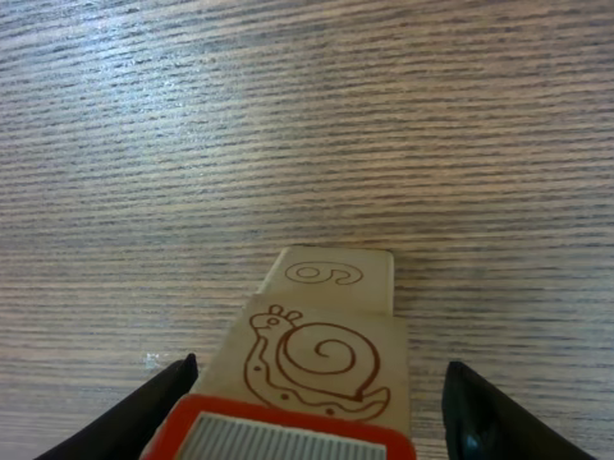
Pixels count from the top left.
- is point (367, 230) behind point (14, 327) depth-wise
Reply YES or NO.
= NO
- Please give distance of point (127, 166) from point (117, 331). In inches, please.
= 2.3
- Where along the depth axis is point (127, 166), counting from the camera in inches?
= 4.6
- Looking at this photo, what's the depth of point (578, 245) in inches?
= 3.9
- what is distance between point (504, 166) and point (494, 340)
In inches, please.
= 1.9
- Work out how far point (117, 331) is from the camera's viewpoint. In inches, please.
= 5.5
